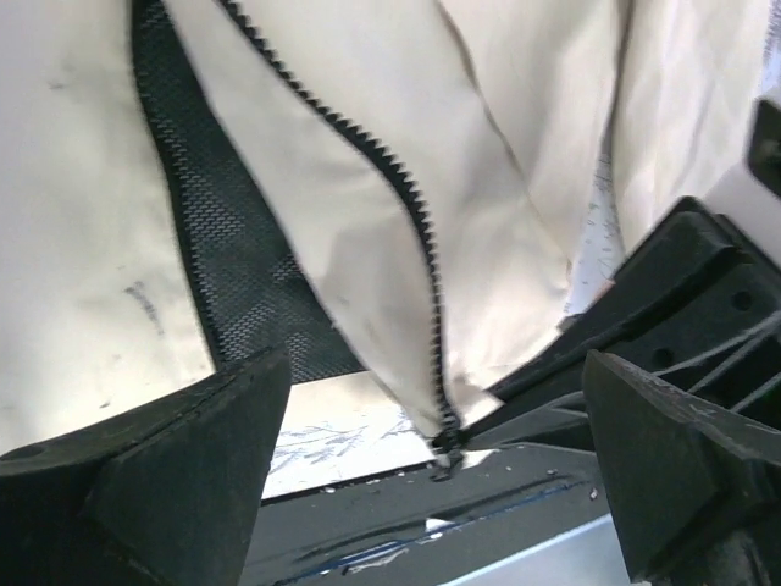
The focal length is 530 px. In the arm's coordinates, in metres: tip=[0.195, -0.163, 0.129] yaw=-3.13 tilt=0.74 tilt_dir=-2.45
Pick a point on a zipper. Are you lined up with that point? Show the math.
Zipper: at (449, 442)
Where the gripper would land if it went straight down: (297, 257)
Gap right in the picture ≈ 0.021 m
Gap up in the picture ≈ -0.053 m
Picture right, in the arm's axes = (cos(yaw), sin(yaw)) = (cos(-3.13), sin(-3.13)) = (-1.000, -0.012)
Picture up, in the arm's axes = (-sin(yaw), cos(yaw)) = (0.012, -1.000)
Move = gap right * picture right + gap up * picture up = 0.021 * (-1.000, -0.012) + (-0.053) * (0.012, -1.000) = (-0.022, 0.053) m
New position = tip + move = (0.195, -0.163) + (-0.022, 0.053) = (0.173, -0.110) m
Length of the move = sqrt((-0.022)^2 + 0.053^2) = 0.057 m
Lined up (within 0.02 m)? 0.057 >= 0.02, so no
